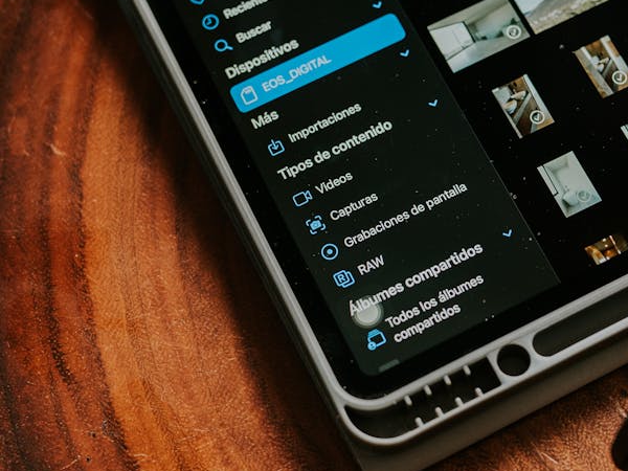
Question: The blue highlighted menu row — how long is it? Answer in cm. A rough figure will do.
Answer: 5 cm

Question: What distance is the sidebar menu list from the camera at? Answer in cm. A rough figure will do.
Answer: 45 cm

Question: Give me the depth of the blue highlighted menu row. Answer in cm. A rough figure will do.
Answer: 46 cm

